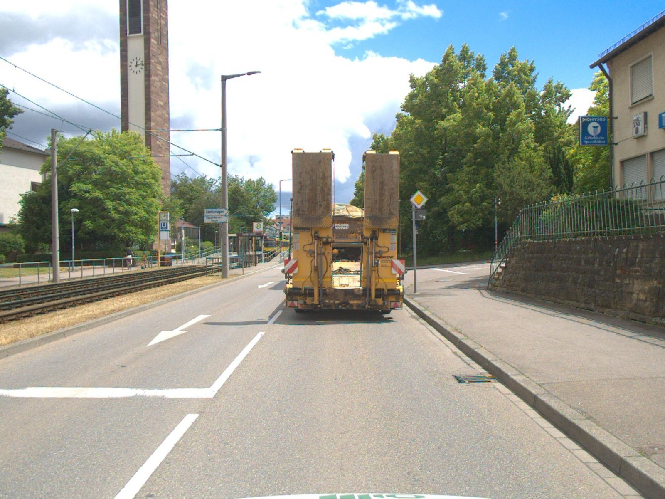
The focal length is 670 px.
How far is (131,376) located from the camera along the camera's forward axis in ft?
26.8

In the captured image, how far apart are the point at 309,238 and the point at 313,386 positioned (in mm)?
6665

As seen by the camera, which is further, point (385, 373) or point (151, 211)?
point (151, 211)

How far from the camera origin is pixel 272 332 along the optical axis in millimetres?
12336

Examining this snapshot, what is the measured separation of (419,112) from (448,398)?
46577mm

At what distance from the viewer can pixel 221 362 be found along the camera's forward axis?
29.9ft

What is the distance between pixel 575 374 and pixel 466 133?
3836cm

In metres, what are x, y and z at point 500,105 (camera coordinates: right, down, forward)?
(11.28, -9.24, 45.02)

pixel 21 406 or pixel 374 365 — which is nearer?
pixel 21 406

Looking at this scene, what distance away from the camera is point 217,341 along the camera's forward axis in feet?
36.8

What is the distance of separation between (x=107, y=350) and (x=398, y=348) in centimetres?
445

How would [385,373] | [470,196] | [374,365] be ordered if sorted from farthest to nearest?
1. [470,196]
2. [374,365]
3. [385,373]

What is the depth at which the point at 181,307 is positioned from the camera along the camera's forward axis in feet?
57.6

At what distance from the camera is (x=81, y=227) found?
5733cm

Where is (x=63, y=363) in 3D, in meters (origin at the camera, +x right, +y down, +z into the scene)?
(-3.61, 1.46, 9.06)

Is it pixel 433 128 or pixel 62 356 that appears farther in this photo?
pixel 433 128

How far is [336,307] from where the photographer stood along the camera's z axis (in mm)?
14144

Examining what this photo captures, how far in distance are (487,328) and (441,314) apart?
2.77m

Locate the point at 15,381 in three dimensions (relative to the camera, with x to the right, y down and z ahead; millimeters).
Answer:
(-3654, 1453, 7778)

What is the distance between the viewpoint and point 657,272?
11277 millimetres

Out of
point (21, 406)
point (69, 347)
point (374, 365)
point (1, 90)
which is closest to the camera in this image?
point (21, 406)

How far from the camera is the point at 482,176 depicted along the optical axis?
143ft

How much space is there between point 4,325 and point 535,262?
12.9 m
